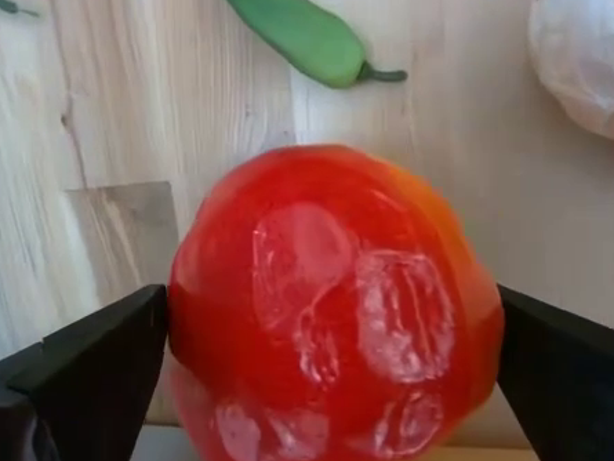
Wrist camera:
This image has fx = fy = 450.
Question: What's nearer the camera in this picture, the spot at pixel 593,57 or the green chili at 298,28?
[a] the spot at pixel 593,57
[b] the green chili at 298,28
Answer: [a] the spot at pixel 593,57

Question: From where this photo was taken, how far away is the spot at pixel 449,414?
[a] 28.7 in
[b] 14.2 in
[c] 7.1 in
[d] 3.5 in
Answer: [d] 3.5 in

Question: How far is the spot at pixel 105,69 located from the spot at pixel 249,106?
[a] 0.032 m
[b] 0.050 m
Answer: [b] 0.050 m

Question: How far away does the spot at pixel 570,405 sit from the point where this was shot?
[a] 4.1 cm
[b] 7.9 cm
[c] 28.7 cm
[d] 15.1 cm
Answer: [b] 7.9 cm

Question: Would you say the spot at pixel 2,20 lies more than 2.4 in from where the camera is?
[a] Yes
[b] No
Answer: [a] Yes

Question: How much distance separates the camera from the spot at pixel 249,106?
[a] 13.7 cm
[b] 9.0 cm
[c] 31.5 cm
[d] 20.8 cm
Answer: [a] 13.7 cm

